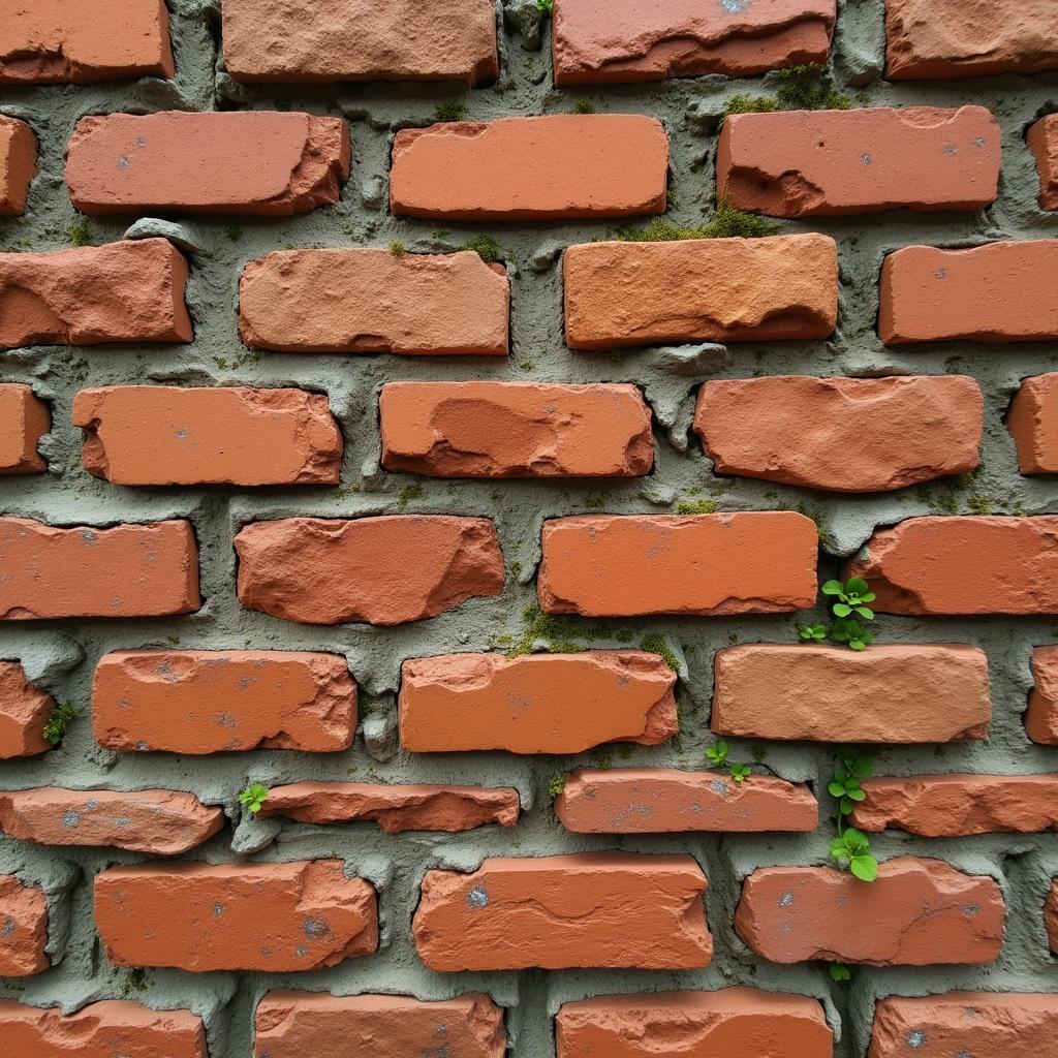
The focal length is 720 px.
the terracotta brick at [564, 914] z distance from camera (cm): 52.5
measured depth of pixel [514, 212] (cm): 51.6
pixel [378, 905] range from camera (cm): 54.6
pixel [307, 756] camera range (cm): 54.4
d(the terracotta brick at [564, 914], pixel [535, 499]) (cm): 30.2
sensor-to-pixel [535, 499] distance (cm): 53.7
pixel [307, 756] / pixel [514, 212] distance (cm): 42.7
